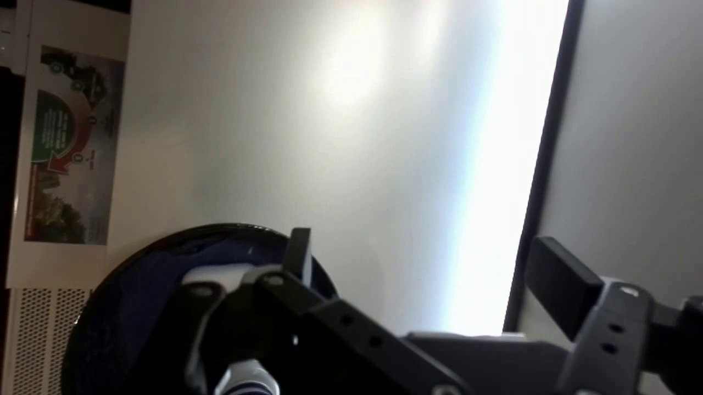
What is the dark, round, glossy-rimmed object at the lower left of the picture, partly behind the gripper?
A bowl

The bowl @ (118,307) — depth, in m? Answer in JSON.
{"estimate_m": 0.278}

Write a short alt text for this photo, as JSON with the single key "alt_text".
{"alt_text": "View past a black robot gripper of a dark round bowl holding pale objects on a glossy white surface"}

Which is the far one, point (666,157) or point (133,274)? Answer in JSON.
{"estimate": "point (666,157)"}

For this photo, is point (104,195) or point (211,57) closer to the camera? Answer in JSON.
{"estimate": "point (211,57)"}

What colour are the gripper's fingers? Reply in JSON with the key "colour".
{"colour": "black"}

